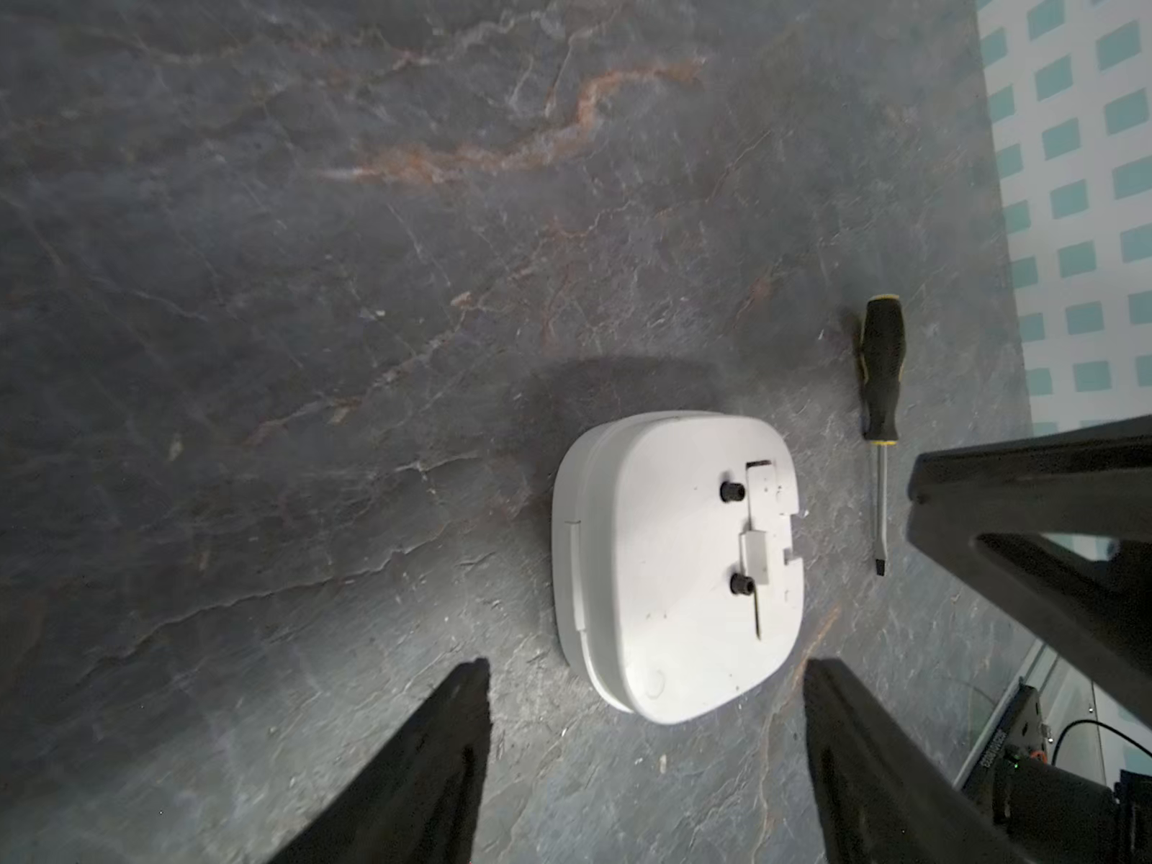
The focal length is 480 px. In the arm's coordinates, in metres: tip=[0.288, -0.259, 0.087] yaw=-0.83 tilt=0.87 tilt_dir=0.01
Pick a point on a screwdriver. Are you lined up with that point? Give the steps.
Screwdriver: at (880, 334)
Where the gripper would land if lowered straight down: (497, 618)
Gap right in the image ~ 0.215 m
Gap up in the image ~ 0.119 m
Image right, in the arm's axes = (cos(yaw), sin(yaw)) = (cos(-0.83), sin(-0.83)) = (0.675, -0.738)
Image up, in the arm's axes = (-sin(yaw), cos(yaw)) = (0.738, 0.675)
Move = gap right * image right + gap up * image up = 0.215 * (0.675, -0.738) + 0.119 * (0.738, 0.675) = (0.233, -0.078) m
Goal = tip + move = (0.288, -0.259) + (0.233, -0.078) = (0.521, -0.337) m
Distance to move = sqrt(0.233**2 + (-0.078)**2) = 0.246 m
Lined up (within 0.02 m)? 0.246 >= 0.02, so no
